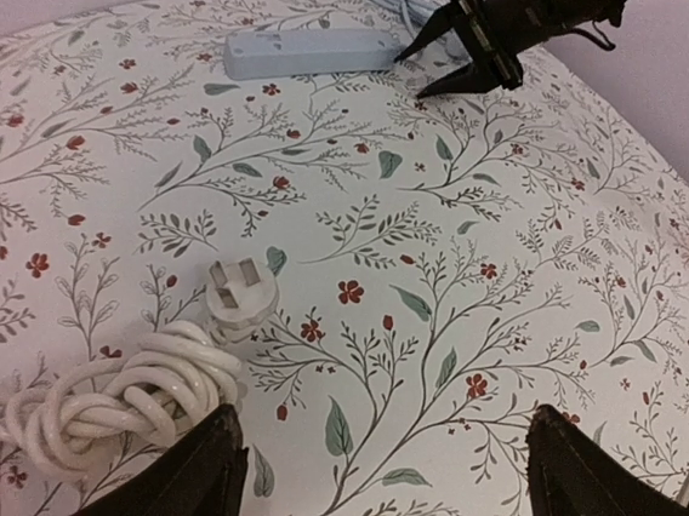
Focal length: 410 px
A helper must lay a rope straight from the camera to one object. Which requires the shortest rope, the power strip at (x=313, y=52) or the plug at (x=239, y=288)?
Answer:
The plug.
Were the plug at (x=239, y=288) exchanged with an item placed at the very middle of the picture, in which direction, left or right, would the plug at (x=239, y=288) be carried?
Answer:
Right.
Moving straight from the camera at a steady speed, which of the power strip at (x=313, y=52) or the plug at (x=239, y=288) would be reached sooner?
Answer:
The plug.
